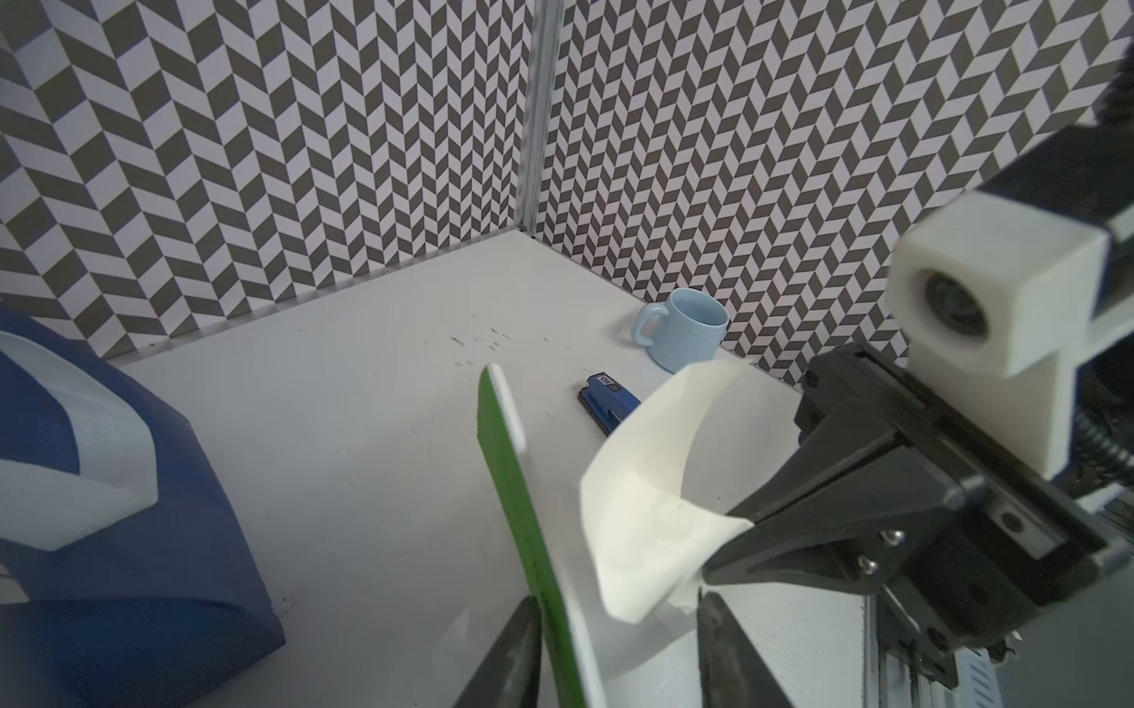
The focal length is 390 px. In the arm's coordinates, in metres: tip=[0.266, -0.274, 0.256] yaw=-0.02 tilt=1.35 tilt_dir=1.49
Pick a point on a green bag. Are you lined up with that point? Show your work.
Green bag: at (509, 490)
Spot straight below the gripper: below the image
Gap right in the image: about -0.026 m
Gap up in the image: about 0.019 m
Image right, in the arm's axes = (cos(yaw), sin(yaw)) = (cos(-0.02), sin(-0.02)) = (1.000, -0.020)
Image up, in the arm's axes = (-sin(yaw), cos(yaw)) = (0.020, 1.000)
Move = gap right * image right + gap up * image up = -0.026 * (1.000, -0.020) + 0.019 * (0.020, 1.000) = (-0.026, 0.020) m
New position = tip + move = (0.266, -0.274) + (-0.026, 0.020) = (0.240, -0.254) m
Length of the move = sqrt((-0.026)^2 + 0.020^2) = 0.033 m
Lined up (within 0.02 m)? 0.033 >= 0.02, so no
